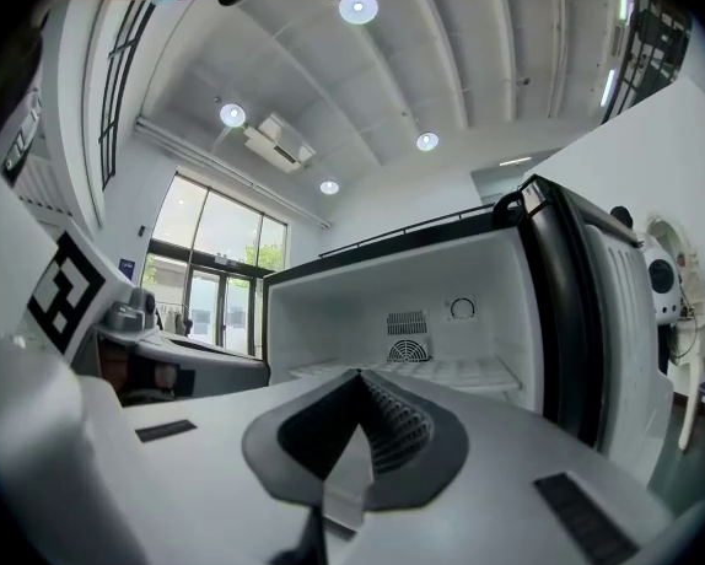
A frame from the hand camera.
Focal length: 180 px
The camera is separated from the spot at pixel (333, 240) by 578 cm.
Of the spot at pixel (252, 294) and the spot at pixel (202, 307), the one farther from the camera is the spot at pixel (252, 294).
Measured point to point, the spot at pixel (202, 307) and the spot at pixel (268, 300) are 457 cm apart.
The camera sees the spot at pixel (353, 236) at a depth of 538 cm.
